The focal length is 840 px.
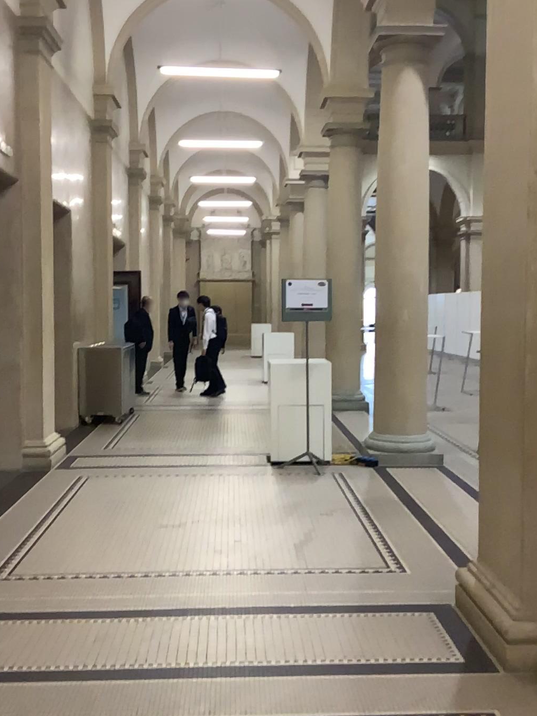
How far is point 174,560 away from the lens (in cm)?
497

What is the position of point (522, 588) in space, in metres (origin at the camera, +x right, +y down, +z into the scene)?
(1.12, 1.01, 3.73)

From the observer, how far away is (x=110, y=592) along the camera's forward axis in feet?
14.8

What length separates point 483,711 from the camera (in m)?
3.24

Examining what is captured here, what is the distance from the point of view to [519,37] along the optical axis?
359 cm

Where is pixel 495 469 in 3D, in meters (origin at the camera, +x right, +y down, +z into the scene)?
(1.01, 0.50, 3.76)

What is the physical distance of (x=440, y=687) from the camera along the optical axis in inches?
136

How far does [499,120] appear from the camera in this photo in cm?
366

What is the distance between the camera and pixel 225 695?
3388mm

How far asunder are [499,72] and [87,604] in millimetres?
3242

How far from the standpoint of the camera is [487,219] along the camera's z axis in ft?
12.4

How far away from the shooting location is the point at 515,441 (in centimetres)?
374

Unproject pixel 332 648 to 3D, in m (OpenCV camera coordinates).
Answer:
(0.29, 1.32, 3.86)

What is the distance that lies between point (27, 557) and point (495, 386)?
293 centimetres
